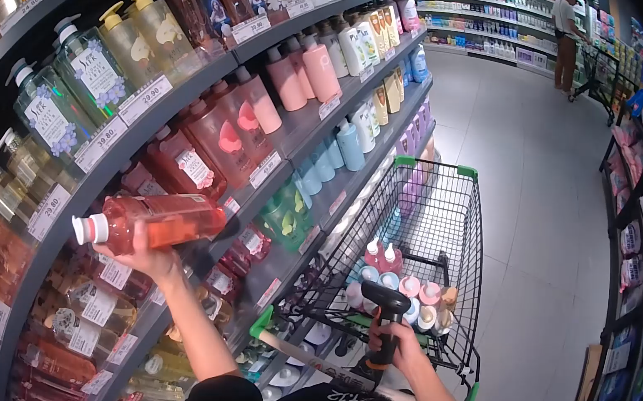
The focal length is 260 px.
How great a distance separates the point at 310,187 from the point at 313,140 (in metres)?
0.290

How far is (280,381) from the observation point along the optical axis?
0.922m

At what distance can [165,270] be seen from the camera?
27.8cm

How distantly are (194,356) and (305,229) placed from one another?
62.5 cm

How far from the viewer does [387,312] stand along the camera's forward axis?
41.6 cm

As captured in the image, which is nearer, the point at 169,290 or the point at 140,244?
the point at 140,244

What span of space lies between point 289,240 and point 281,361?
0.558 meters

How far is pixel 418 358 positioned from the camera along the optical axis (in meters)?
0.355

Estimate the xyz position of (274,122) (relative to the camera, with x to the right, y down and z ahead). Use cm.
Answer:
(-13.4, -23.1, 71.6)

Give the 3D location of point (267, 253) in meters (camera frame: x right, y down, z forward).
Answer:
(-0.188, 0.185, 0.869)

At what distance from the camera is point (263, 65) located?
2.201 feet

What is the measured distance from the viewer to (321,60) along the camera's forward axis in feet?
2.145

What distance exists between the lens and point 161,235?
0.326 meters

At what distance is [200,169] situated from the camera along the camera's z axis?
0.533 metres

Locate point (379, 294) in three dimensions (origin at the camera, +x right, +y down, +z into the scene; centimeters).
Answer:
(10.8, 16.9, 43.3)

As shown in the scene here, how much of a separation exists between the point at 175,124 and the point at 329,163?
603mm

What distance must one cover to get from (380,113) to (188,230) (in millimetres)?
950

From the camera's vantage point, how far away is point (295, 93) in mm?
762

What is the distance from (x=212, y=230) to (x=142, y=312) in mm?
284

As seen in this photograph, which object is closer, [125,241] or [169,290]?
[125,241]
